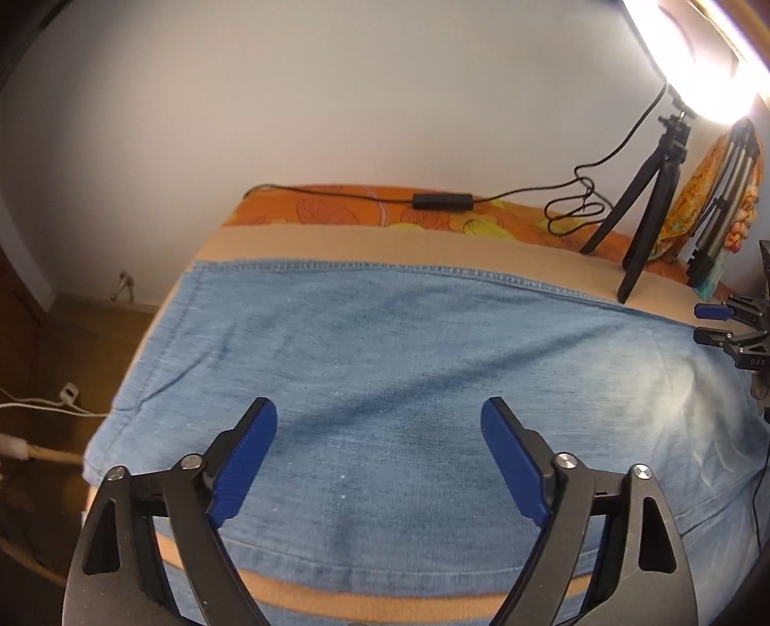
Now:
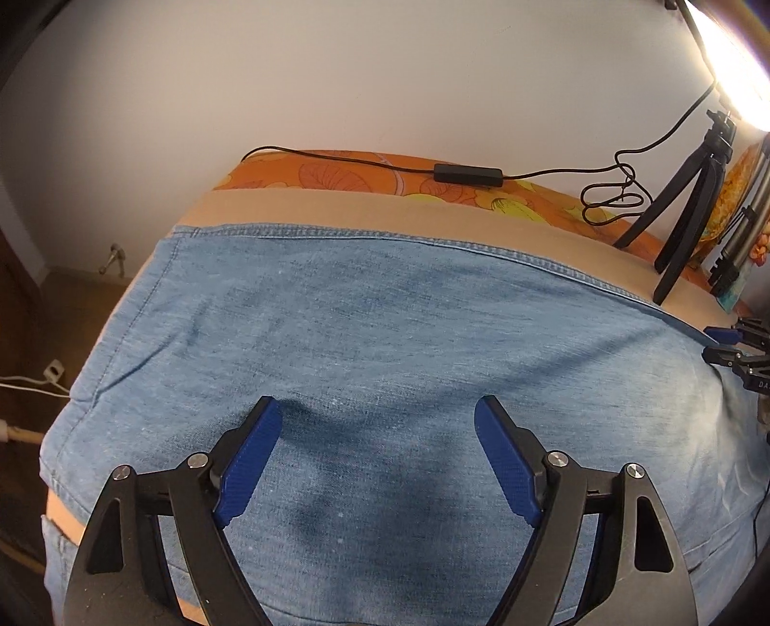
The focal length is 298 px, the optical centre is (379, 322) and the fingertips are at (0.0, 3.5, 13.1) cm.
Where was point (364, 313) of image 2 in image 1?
[355, 328]
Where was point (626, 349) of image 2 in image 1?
[582, 344]
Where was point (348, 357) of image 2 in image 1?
[344, 362]
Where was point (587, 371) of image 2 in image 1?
[542, 364]
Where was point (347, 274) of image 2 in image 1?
[340, 299]
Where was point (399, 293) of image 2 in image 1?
[381, 311]
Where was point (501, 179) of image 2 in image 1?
[472, 203]
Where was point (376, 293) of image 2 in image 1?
[363, 312]
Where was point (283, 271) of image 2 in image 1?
[291, 299]
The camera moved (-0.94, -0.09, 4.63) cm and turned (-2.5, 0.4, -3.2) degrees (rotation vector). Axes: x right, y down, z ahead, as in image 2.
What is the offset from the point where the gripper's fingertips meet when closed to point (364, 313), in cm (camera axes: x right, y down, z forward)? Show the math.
Match in image 1: (355, 328)
Lens distortion: small
Corrected for the turn = (355, 328) rotated by (2.5, -0.4, 3.2) degrees = (353, 314)
Parallax in x = 353 - 364 = -11 px
Pixels from centre = 353 - 379 = -26 px
Depth = (focal length * move right - pixels from centre * move ahead) / parallax = (298 * (-0.94) - (-26) * 4.63) / (-11) = (-280.12 - (-120.38)) / (-11) = -159.74 / (-11) = 14.5 cm
Right of the camera = (x - centre x) * depth / focal length = (364 - 379) * 14.5 / 298 = -0.7 cm
Down from the camera = (y - centre y) * depth / focal length = (313 - 322) * 14.5 / 298 = -0.4 cm
From the fingertips = (right, down, depth) - fingertips = (-0.7, -0.4, 14.5) - (0.0, 3.5, 13.1) = (-0.7, -3.9, 1.4) cm
Would closing now pinch that exact spot? no
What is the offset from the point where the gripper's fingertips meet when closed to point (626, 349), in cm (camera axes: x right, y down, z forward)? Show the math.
Match in image 1: (582, 344)
Lens distortion: too large to triangulate
Depth by eye: about 14.9 cm
Right of the camera: about 16.6 cm
Down from the camera: about 1.8 cm
From the fingertips = (right, down, depth) - fingertips = (16.6, 1.8, 14.9) - (0.0, 3.5, 13.1) = (16.6, -1.7, 1.8) cm
Would closing now pinch that exact spot? no
